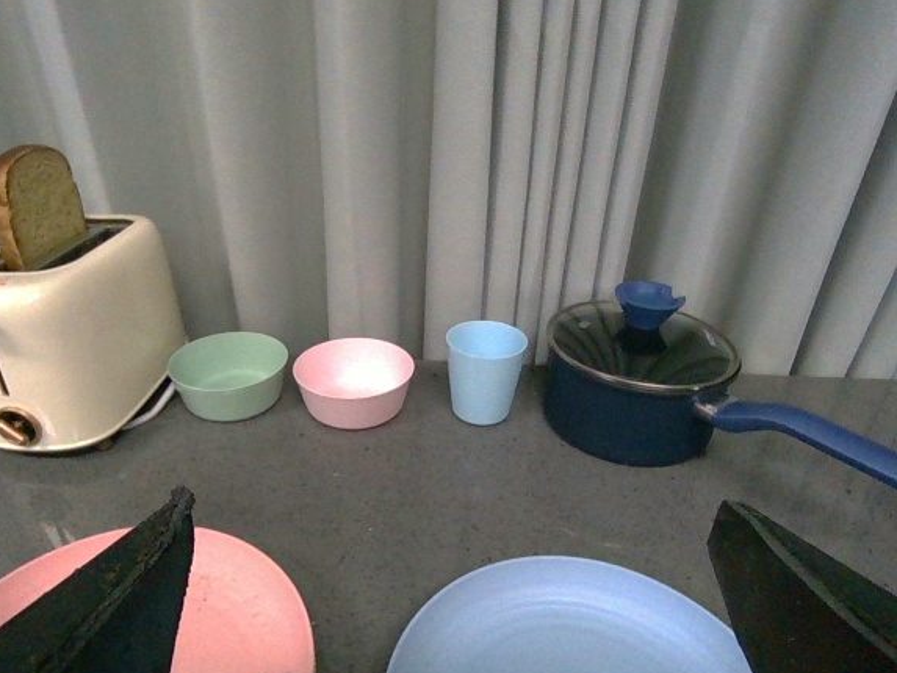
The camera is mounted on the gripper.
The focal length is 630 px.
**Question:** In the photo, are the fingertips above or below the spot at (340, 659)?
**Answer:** above

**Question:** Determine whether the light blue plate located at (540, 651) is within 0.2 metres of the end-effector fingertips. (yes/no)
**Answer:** no

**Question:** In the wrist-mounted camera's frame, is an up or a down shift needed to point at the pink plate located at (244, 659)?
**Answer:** down

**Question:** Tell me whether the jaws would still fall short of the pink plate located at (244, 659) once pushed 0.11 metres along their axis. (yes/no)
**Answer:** yes

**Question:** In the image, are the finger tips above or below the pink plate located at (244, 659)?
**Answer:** above

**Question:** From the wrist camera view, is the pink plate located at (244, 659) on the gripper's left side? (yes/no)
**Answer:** yes

